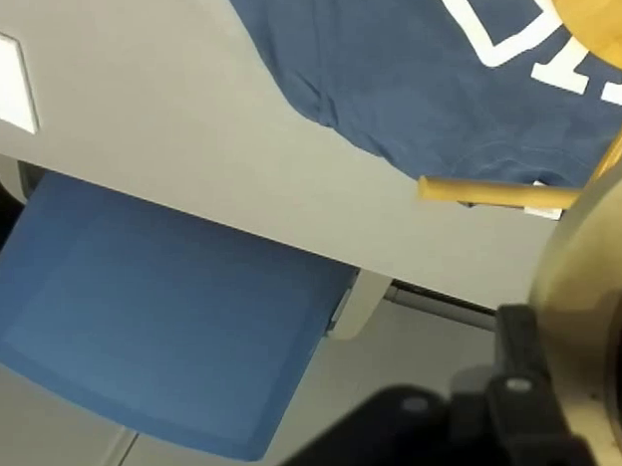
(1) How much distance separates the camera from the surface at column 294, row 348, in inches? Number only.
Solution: 41.9
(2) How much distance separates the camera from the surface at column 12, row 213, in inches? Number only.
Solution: 97.8
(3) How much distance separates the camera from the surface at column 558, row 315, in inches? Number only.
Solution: 5.8
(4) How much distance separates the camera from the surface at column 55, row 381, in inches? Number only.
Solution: 42.0
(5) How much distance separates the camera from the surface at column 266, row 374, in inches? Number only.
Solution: 41.4
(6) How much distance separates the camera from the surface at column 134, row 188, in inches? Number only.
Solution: 34.9
